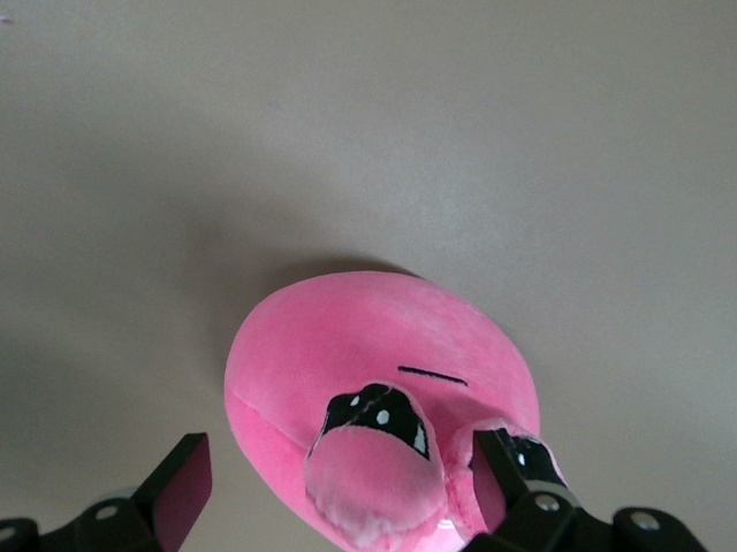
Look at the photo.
how much to move the arm left or right and up or down so it lines up with the toy located at (349, 434)
Give it in cm.
Right 0.3 centimeters; up 0.9 centimeters

In this picture, how far from the camera is the toy located at (349, 434) (cm)?
14.9 centimeters

